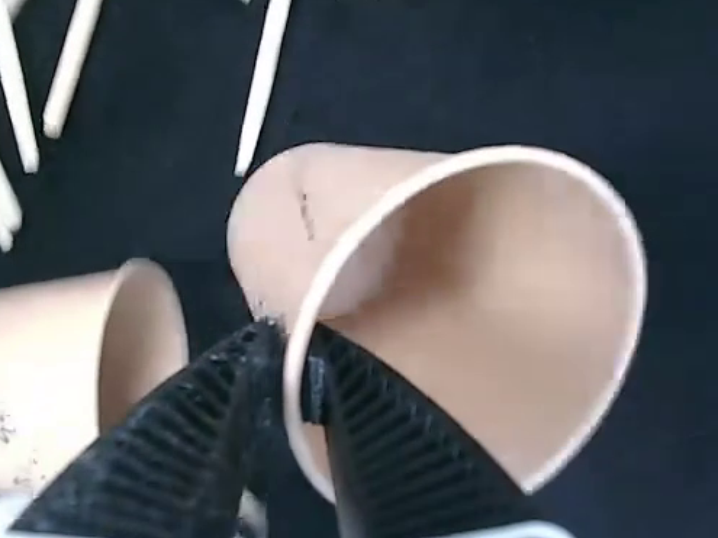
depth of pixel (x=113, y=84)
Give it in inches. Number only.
8.0
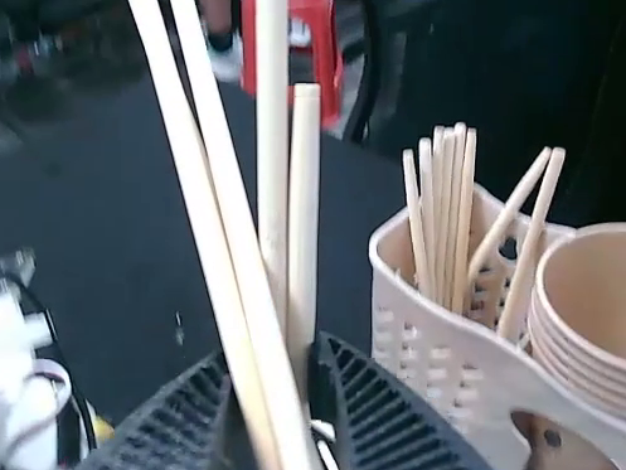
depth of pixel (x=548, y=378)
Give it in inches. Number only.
8.4
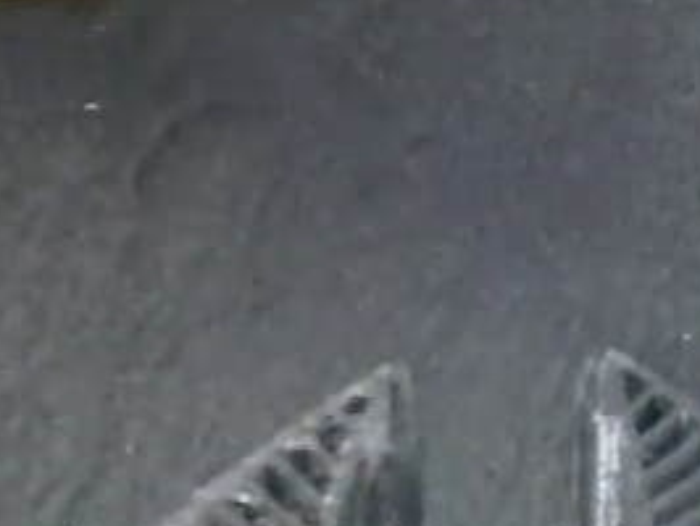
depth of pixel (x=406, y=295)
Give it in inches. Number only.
7.0
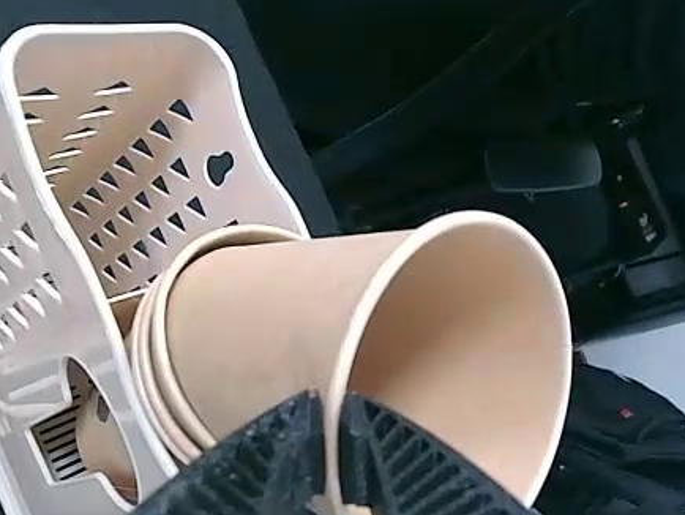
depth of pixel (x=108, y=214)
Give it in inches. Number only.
13.0
